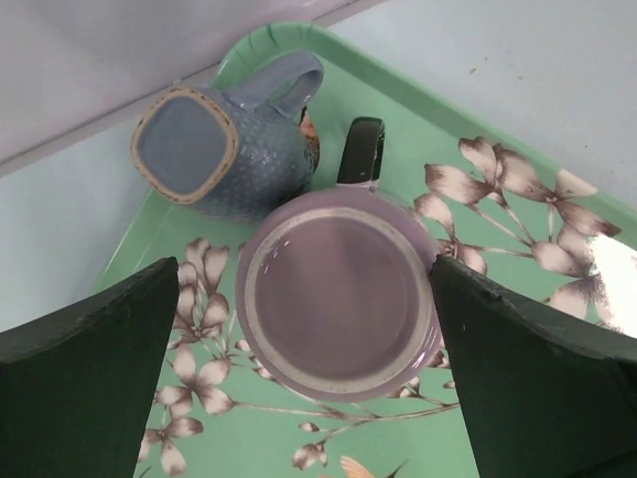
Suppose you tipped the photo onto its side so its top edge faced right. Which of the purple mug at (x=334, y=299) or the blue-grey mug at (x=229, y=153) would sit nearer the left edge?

the purple mug

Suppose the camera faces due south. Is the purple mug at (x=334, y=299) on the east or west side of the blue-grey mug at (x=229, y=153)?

west

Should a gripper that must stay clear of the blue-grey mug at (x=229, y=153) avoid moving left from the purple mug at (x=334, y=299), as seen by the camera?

yes

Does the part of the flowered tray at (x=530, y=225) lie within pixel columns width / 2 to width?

yes

